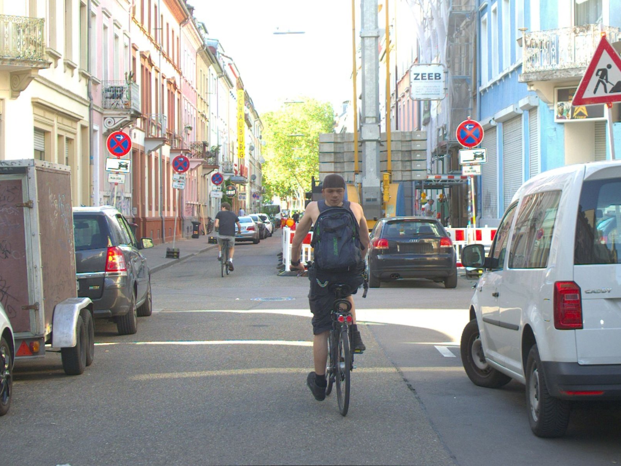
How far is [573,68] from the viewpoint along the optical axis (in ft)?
93.4

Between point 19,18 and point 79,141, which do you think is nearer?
point 19,18

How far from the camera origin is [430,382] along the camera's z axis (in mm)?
11913

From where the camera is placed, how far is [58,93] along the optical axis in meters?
33.1

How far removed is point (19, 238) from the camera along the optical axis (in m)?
11.6

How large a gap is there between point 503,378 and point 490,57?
1210 inches

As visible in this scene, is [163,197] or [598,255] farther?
[163,197]

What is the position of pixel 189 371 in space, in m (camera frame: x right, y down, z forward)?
(-1.14, 1.30, 12.59)

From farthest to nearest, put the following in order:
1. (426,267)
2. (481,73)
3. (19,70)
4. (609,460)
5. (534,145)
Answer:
(481,73), (534,145), (19,70), (426,267), (609,460)

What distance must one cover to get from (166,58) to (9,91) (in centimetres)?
2889

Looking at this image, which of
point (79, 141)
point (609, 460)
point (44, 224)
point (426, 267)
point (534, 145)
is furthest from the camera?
point (79, 141)

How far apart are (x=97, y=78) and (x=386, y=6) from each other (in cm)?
881

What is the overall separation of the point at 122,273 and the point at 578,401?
8.79 metres

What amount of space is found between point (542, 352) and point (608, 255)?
1.19 metres

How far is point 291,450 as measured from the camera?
849cm

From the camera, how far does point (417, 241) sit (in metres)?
25.7

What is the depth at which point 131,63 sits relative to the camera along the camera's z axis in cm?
4646

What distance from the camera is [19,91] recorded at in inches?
1168

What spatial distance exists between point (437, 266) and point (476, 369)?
1421 centimetres

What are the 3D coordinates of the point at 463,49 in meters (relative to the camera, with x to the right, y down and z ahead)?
(4.72, -5.63, 41.00)

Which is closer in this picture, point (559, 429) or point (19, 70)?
point (559, 429)

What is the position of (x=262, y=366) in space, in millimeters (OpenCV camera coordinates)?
(-464, 1278, 12789)

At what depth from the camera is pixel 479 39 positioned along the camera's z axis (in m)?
40.9
